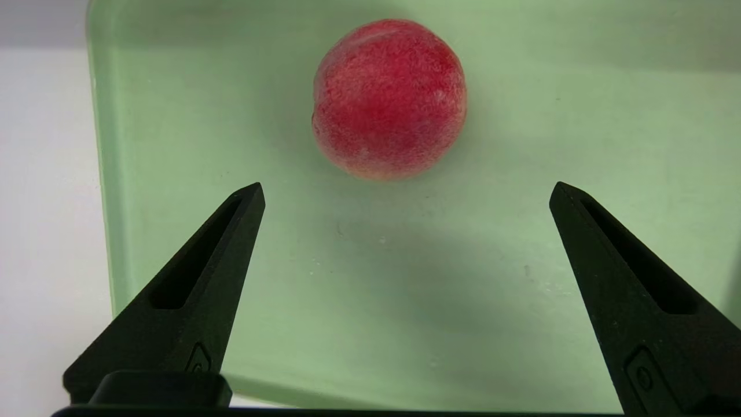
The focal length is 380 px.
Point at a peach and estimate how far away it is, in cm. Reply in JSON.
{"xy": [389, 81], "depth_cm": 14.0}
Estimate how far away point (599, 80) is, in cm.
18.9
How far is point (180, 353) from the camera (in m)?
0.066
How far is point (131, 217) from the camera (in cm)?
25.7
